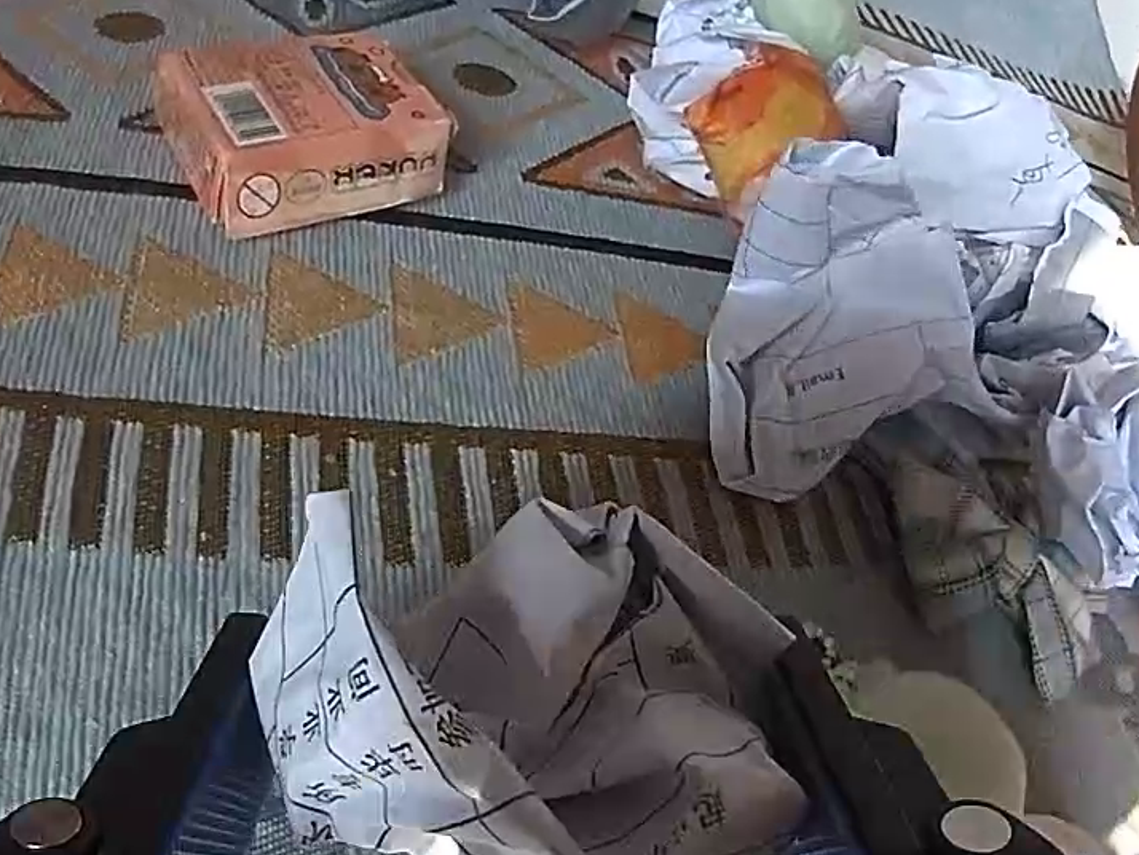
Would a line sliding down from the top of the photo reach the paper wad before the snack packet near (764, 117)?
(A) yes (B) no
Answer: (B) no
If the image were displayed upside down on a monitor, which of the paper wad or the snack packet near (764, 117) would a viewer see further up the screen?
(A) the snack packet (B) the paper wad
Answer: (B) the paper wad
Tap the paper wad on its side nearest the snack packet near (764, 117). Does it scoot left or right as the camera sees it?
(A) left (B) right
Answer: (A) left
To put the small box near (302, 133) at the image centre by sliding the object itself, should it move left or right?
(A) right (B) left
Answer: (A) right
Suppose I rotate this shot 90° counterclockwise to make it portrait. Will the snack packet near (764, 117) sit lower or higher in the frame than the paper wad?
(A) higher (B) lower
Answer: (A) higher
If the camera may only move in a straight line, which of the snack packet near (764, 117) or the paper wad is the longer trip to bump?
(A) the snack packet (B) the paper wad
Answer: (A) the snack packet
